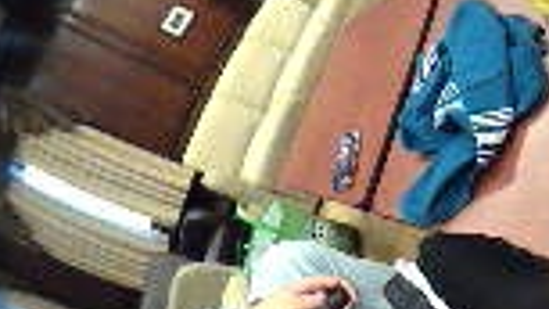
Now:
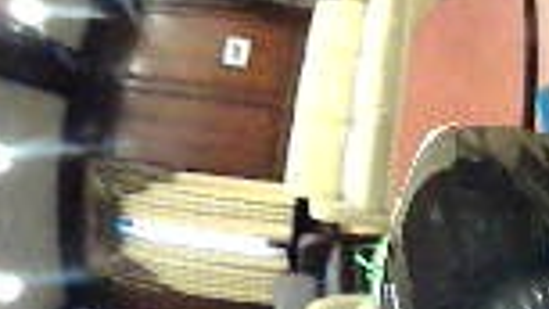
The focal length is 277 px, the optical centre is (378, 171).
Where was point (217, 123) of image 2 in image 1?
[134, 85]
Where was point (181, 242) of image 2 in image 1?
[66, 202]
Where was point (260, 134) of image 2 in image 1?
[172, 107]
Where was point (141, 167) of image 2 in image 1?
[49, 108]
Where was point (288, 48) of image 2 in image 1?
[226, 32]
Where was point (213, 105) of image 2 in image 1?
[136, 66]
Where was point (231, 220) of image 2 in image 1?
[121, 191]
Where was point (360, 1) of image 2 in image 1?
[308, 4]
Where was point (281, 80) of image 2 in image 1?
[209, 61]
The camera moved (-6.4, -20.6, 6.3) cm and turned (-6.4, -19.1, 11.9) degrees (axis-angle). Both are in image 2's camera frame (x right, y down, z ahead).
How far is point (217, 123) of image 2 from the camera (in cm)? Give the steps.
In image 1: (134, 85)
Lens distortion: too large to triangulate
Depth ≈ 307.1 cm
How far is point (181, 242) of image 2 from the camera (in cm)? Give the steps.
In image 1: (66, 202)
Lens distortion: too large to triangulate
Depth ≈ 300.9 cm
